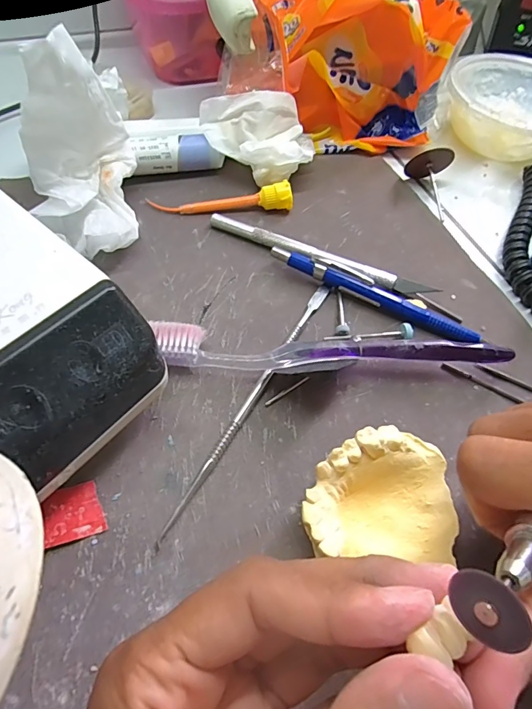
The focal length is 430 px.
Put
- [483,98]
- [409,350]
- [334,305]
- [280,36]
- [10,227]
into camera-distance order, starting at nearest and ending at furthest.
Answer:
[10,227] → [409,350] → [334,305] → [280,36] → [483,98]

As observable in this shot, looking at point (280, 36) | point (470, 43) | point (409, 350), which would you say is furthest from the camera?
point (470, 43)

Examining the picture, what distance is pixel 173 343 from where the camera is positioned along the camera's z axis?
7.95 inches

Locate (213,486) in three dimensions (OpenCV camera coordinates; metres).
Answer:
(-0.022, 0.056, 0.186)

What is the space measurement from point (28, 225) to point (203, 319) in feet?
0.30

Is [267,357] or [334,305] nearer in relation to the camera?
[267,357]

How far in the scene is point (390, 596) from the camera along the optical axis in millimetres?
104

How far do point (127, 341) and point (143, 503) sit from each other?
0.07 metres

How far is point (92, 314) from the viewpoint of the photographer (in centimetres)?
14.6

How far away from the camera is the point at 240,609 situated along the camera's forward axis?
0.11 metres

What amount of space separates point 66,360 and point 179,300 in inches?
3.80

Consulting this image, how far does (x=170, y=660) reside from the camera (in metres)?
0.11

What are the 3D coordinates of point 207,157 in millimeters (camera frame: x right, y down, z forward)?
(-38, -128, 274)

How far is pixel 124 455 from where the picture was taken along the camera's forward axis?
0.19 metres

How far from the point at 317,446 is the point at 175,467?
0.06 meters

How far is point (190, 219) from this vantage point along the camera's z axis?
0.862 feet

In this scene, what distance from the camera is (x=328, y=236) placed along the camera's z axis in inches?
10.51

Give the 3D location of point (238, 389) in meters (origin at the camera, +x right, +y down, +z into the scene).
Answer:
(-0.014, 0.017, 0.209)

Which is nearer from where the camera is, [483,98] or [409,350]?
[409,350]

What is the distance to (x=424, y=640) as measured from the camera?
10.2 cm

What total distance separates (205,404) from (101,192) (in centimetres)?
13.6

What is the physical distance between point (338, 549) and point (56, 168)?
8.85 inches

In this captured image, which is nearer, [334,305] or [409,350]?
[409,350]
